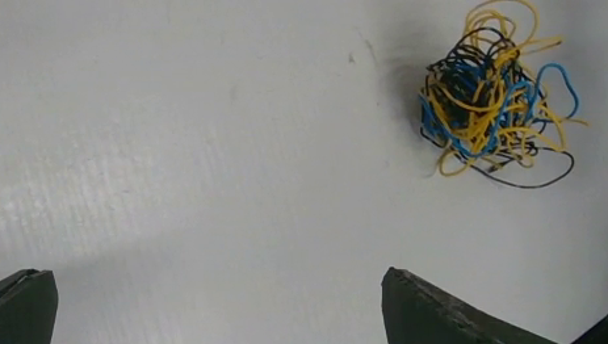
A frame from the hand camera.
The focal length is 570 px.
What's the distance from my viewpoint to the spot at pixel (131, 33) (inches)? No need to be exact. 9 inches
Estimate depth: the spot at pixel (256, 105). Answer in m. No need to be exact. 0.27 meters
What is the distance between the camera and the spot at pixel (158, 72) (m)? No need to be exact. 0.24 meters
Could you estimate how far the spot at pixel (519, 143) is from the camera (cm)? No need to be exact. 36 centimeters
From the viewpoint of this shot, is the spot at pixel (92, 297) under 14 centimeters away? no
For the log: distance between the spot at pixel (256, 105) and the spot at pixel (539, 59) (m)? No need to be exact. 0.24 meters
